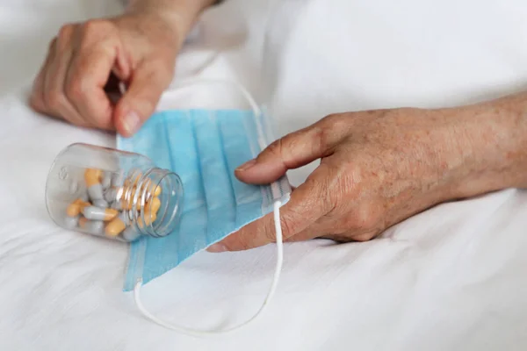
Can you tell me whether pixel x=301, y=92 or the pill @ x=99, y=213 is closer to the camera? The pill @ x=99, y=213.
In this image, is the clear glass pill jar @ x=112, y=193 over 29 centimetres away from the camera? Yep.
So how far away from us is pixel x=2, y=177 in this picture? Write numbers in words. Forty-three centimetres.
Looking at this photo, is pixel x=515, y=148 or pixel x=111, y=27 farther from where the picture was taken? Pixel x=111, y=27.
Give me the range from the camera to the orange and white capsule @ x=95, y=187. Write numbers in words. Forty centimetres.
